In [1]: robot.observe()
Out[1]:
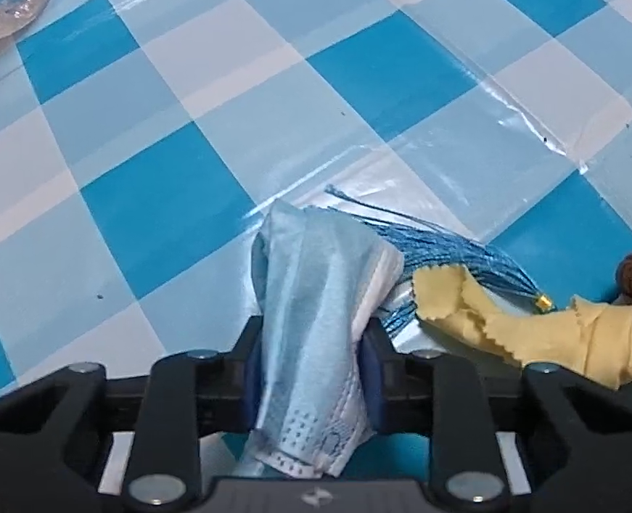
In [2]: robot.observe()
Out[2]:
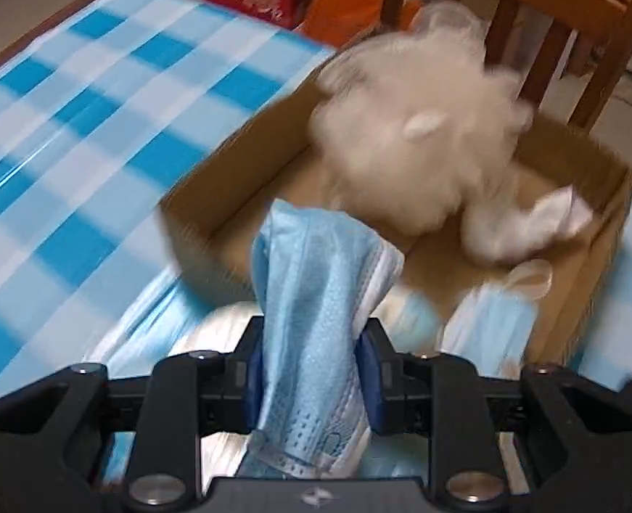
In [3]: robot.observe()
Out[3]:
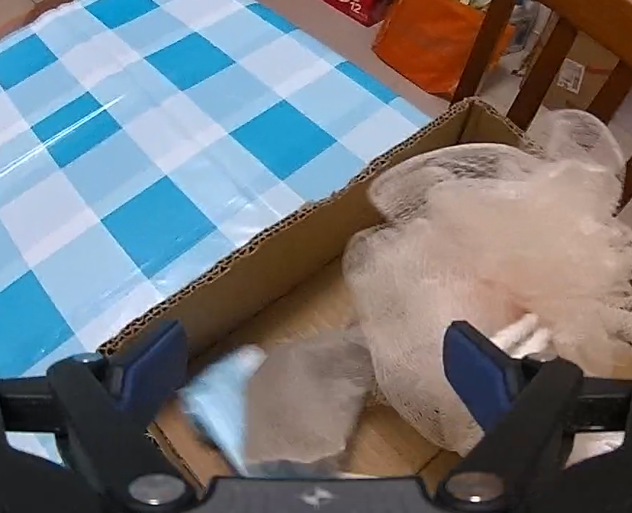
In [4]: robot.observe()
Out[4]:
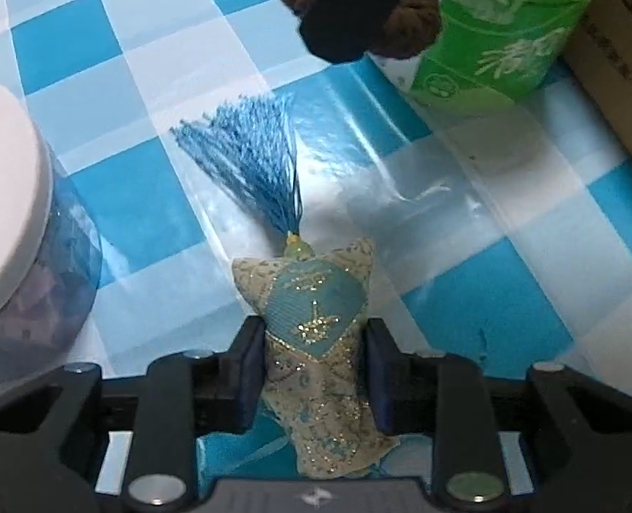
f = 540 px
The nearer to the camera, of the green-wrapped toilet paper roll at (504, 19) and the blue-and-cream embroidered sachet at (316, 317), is the blue-and-cream embroidered sachet.
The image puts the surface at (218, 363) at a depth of 0.118 metres.
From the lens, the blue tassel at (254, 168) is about 0.220 metres away.
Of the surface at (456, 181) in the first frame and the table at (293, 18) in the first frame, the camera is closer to the surface at (456, 181) in the first frame.
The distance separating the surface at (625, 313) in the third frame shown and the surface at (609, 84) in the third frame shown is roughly 0.471 metres.
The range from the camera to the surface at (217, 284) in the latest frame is 0.210 metres.
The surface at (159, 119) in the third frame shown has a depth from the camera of 0.381 metres.
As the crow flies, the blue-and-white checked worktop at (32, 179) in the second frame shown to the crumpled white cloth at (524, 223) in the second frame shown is 0.407 metres.
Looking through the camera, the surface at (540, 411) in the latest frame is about 0.085 metres away.
